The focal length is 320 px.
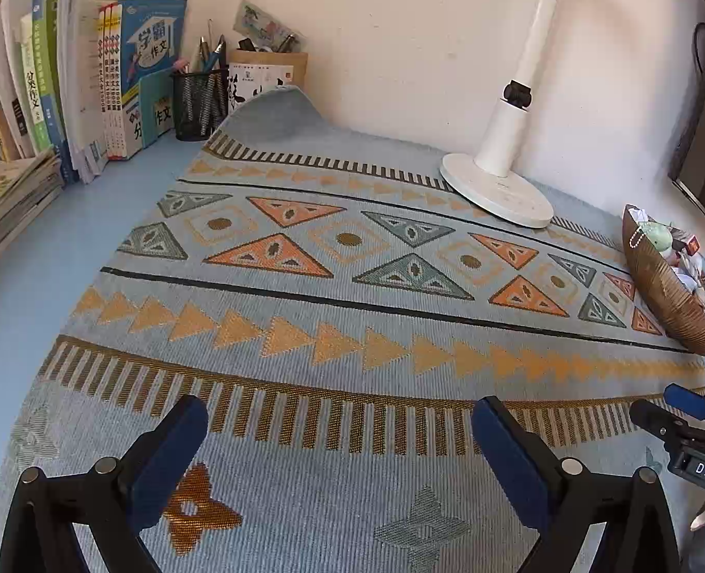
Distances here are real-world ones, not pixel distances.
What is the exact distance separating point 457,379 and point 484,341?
3.8 cm

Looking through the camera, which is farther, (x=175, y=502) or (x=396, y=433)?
(x=396, y=433)

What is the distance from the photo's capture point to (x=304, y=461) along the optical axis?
12.0 cm

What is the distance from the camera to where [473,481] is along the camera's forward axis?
0.404ft

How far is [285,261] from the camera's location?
207 millimetres

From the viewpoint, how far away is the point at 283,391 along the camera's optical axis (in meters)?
0.14

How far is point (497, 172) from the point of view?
0.37 meters

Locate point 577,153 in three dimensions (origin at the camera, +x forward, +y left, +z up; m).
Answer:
(0.395, -0.374, 0.226)

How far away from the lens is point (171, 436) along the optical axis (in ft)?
0.23

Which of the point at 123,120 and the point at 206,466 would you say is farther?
the point at 123,120

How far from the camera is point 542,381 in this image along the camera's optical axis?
0.17 m

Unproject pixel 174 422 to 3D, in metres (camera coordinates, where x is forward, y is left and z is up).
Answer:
(0.074, 0.051, -0.038)

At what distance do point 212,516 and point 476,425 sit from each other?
4.30 inches

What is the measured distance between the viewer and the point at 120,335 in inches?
5.61

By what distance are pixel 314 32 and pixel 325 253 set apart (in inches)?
12.97

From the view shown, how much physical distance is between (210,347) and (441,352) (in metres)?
0.13

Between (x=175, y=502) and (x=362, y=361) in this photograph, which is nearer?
(x=175, y=502)

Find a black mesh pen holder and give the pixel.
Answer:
[199, 104]
